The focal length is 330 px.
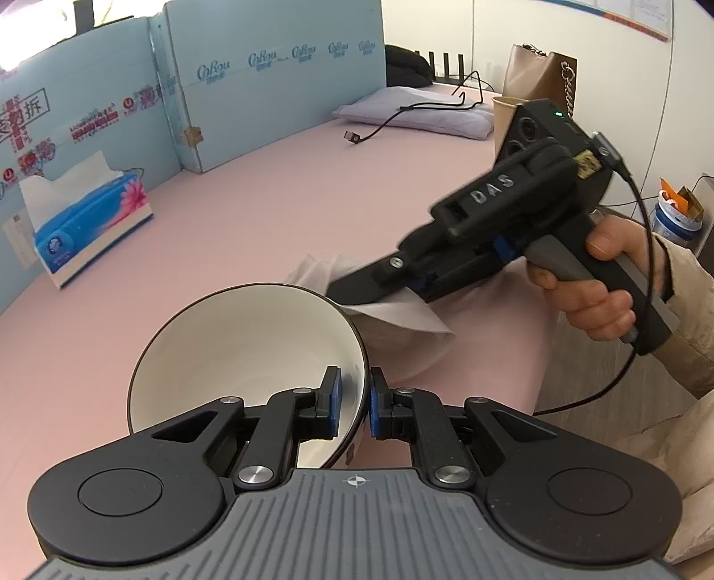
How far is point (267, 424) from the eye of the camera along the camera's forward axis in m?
0.08

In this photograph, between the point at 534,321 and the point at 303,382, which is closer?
the point at 303,382

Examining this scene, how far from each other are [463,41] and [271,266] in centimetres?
199.6

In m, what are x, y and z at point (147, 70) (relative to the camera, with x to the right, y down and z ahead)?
(-0.287, -0.316, 0.310)

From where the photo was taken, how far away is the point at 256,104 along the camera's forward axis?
42.5cm

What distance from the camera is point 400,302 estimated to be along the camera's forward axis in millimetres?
161

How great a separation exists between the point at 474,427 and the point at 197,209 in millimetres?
364

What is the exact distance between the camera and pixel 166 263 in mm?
271

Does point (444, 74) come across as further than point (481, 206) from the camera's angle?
Yes

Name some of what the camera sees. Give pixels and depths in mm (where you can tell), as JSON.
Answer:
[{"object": "pillow", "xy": [420, 112], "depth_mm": 473}, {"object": "beige sleeve", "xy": [683, 321]}, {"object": "white tissue", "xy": [393, 308], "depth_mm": 157}, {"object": "blue tissue box", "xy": [89, 228], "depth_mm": 266}, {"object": "bag", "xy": [540, 76], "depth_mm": 408}, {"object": "paper cup", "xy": [504, 112]}]

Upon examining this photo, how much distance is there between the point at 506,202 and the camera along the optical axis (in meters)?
0.13

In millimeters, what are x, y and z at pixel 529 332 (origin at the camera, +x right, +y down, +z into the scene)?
(114, 22, 198)

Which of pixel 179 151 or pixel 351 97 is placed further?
pixel 351 97

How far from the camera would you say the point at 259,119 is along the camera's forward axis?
17.43 inches

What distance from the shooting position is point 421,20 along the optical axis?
144.3 centimetres

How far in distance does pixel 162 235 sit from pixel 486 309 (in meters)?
0.32

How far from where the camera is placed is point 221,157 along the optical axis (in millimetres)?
428

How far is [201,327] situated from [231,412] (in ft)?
0.30
